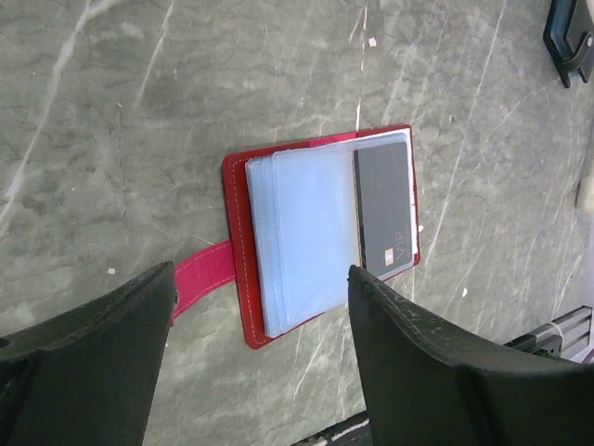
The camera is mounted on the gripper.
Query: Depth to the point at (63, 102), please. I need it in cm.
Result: roughly 15cm
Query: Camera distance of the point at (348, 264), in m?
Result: roughly 0.25m
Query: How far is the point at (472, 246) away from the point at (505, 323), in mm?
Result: roughly 138mm
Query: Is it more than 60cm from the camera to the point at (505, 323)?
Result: no
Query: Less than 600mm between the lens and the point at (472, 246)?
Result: yes
